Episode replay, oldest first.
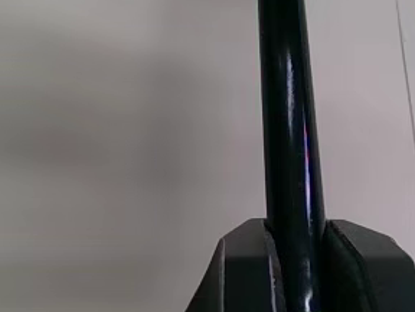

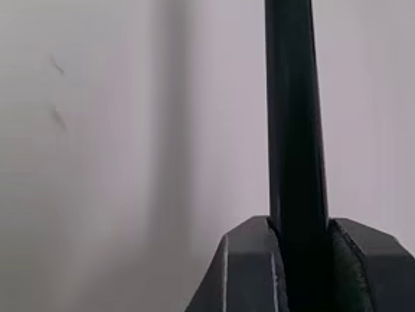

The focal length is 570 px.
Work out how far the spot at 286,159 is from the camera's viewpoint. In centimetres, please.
Its depth is about 9.3 cm.
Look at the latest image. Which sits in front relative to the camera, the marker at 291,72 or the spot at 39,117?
Going with the marker at 291,72.
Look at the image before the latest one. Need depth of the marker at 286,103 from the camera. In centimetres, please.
I'd say 10.2 cm.
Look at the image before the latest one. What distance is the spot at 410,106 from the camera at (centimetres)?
Approximately 32.8 cm.
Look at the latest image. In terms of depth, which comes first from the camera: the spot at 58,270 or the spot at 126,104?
The spot at 58,270, it seems.
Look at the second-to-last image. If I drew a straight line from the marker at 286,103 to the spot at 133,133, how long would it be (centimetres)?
Approximately 10.1 cm.
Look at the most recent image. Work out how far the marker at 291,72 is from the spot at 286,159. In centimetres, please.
They're about 1.5 cm apart.
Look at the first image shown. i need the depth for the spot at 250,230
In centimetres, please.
It's 9.2 cm away.
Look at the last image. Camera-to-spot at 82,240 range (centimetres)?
Depth: 15.5 cm.
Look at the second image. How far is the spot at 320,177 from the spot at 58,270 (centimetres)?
About 8.5 cm.
